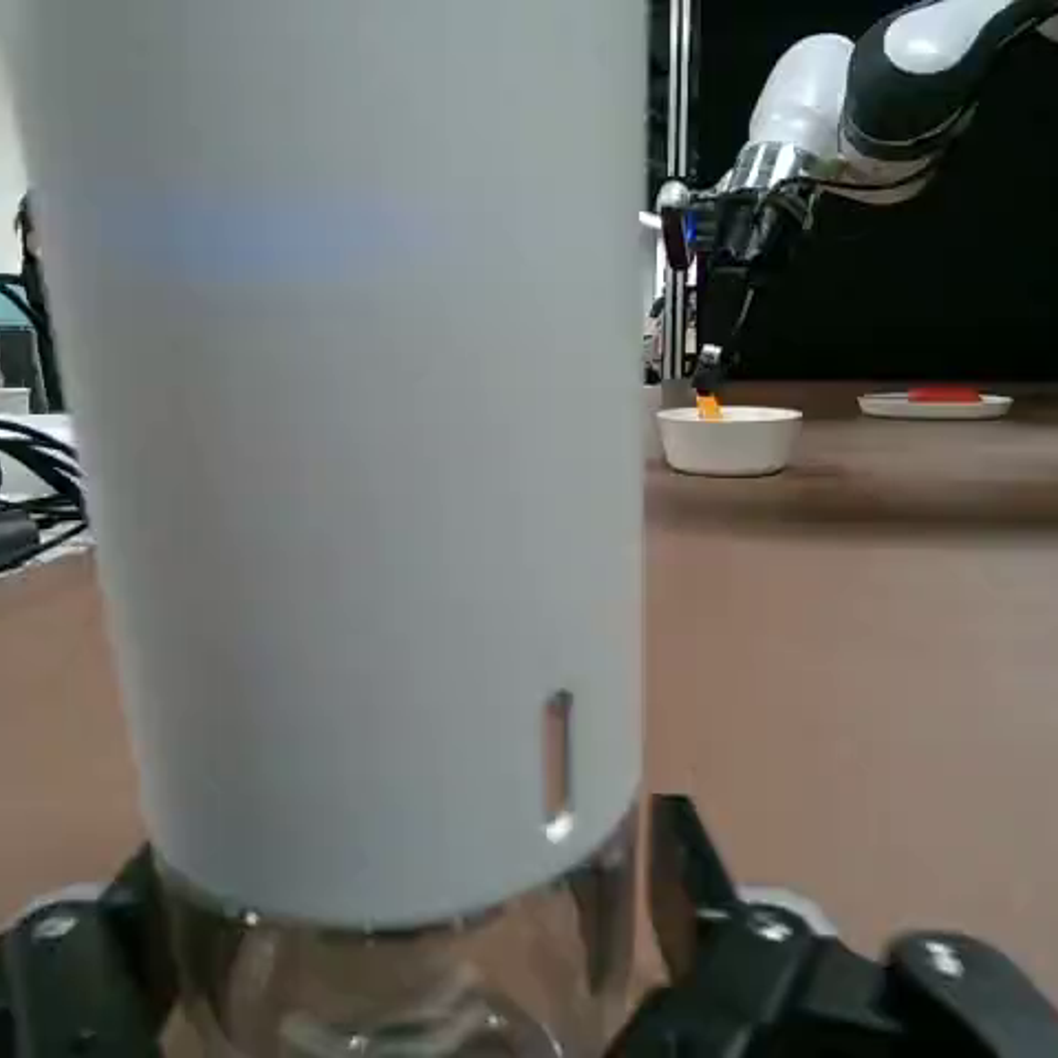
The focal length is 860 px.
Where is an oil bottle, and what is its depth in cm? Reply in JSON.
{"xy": [329, 441], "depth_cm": 7.6}
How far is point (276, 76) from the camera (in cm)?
7.1
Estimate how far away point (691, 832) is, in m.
0.127
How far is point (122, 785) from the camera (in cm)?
24.3
